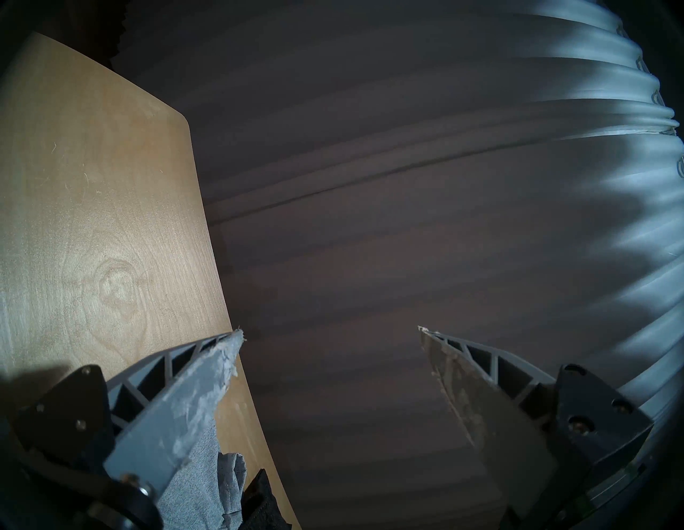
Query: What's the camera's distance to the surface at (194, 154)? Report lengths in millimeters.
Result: 945 millimeters
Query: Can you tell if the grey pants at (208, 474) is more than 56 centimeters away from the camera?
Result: No
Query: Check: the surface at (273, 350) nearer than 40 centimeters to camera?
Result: No
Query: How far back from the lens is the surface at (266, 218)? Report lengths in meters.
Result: 0.933 meters
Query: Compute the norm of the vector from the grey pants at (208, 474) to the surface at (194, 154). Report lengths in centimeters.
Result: 103.9 centimeters
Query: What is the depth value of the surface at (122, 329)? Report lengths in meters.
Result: 0.232 meters
